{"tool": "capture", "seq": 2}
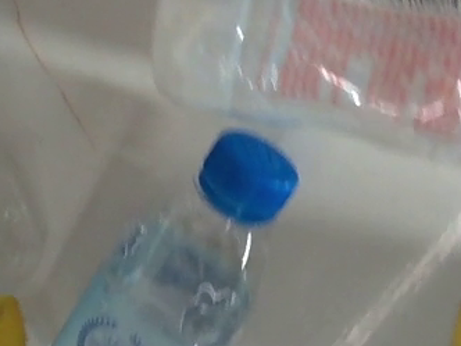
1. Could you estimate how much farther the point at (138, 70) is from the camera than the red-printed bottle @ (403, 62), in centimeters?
8 centimeters
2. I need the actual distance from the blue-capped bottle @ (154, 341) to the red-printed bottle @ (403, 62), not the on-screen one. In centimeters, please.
12 centimeters
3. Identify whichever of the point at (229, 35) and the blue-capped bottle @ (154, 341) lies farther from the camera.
The blue-capped bottle @ (154, 341)
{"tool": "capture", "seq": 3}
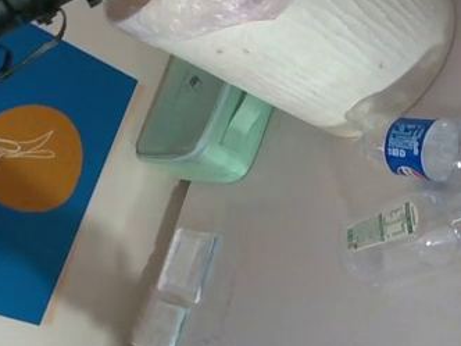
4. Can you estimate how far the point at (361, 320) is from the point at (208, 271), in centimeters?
28 centimeters
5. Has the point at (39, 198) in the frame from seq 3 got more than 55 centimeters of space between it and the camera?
Yes
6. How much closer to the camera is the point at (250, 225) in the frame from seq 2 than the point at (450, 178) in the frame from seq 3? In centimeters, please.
28 centimeters
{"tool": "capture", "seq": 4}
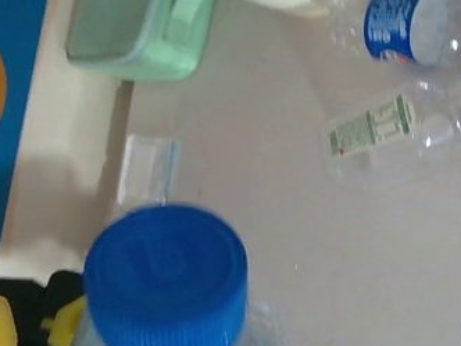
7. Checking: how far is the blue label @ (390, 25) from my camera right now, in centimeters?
40 centimeters
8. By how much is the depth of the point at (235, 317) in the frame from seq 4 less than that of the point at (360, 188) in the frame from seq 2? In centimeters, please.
11 centimeters
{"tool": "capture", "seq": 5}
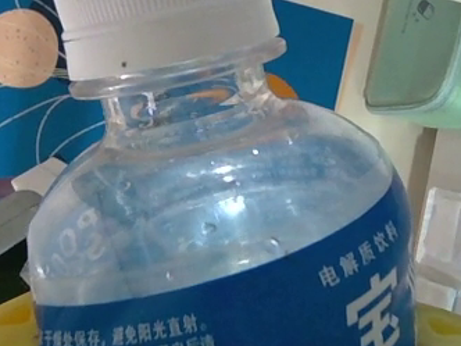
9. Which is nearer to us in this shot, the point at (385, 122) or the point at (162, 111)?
The point at (162, 111)
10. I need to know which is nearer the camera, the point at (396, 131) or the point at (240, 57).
The point at (240, 57)
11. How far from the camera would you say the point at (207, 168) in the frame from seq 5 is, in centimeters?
7 centimeters
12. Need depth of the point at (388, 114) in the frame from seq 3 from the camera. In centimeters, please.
54 centimeters
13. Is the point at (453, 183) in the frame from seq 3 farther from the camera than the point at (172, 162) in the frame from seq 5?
Yes
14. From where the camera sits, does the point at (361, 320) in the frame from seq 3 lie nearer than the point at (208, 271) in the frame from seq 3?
Yes
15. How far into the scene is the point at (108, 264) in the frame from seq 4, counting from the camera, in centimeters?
10 centimeters
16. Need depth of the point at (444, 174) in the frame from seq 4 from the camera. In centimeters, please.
42 centimeters
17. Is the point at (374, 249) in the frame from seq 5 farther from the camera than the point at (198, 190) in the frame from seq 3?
No
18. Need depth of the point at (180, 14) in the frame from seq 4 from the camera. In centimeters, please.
64 centimeters
